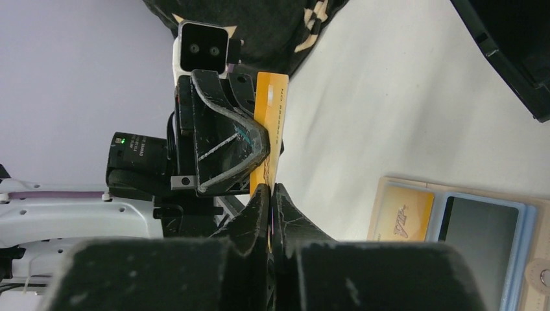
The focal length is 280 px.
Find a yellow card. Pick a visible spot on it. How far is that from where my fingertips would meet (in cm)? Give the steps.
Where the fingertips would meet: at (270, 188), depth ≈ 15.0 cm
Yellow card: at (407, 203), depth ≈ 29.8 cm
Forward = object depth - fingertip depth = 29.8 - 15.0 = 14.8 cm
Right of the fingertips ≈ 14.5 cm
Down from the fingertips ≈ 3.4 cm
Distance = sqrt(forward^2 + right^2 + down^2) = sqrt(14.8^2 + 14.5^2 + 3.4^2) = 21.0 cm
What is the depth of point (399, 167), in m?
0.327
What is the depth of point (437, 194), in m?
0.277
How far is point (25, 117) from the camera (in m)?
0.572
